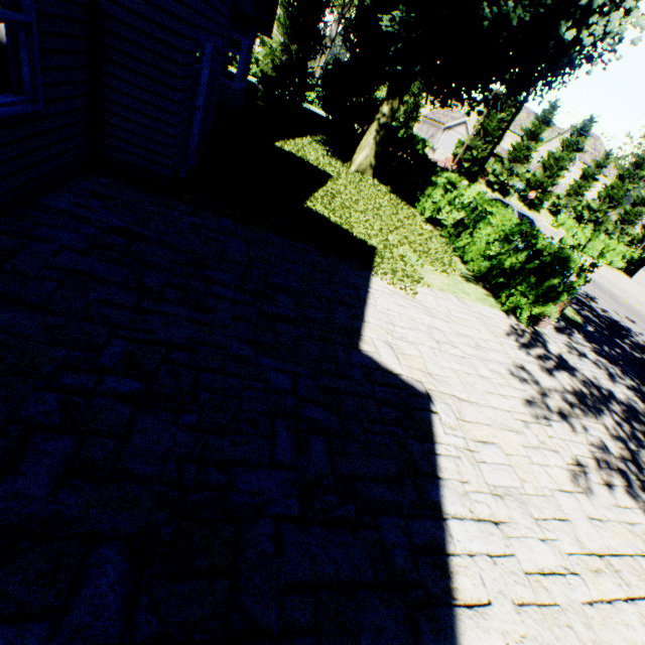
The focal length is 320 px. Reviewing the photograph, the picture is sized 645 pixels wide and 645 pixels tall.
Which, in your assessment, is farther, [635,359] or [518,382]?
[635,359]

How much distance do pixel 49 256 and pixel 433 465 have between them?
4.56 metres

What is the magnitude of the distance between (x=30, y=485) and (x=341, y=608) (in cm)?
207

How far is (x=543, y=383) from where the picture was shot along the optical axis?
5742 millimetres

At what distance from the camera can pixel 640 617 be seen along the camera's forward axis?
114 inches

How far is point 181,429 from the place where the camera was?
255cm

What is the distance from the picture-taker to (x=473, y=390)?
15.3ft

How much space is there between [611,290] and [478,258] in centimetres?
1424

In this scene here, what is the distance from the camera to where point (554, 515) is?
11.2 feet

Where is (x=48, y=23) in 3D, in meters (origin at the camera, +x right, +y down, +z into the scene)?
(-3.04, -3.32, 3.58)

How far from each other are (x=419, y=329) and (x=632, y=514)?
3450 millimetres

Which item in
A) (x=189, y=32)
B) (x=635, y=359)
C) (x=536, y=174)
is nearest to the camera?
(x=189, y=32)

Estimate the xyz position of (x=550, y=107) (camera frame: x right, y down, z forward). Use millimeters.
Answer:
(26410, -24894, 37312)

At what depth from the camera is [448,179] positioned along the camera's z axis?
37.6ft

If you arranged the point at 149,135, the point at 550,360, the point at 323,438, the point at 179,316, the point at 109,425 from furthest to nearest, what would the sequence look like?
1. the point at 550,360
2. the point at 149,135
3. the point at 179,316
4. the point at 323,438
5. the point at 109,425

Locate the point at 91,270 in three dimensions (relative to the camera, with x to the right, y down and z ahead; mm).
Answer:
(-2499, -561, 3484)

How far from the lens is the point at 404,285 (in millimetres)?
6578

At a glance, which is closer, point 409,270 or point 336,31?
point 409,270

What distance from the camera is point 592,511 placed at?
3.70 metres

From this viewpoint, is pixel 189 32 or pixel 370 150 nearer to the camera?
pixel 189 32

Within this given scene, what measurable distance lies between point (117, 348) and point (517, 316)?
8424 millimetres

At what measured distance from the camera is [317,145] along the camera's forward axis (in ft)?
51.9

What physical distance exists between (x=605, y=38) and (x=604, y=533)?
13424 millimetres
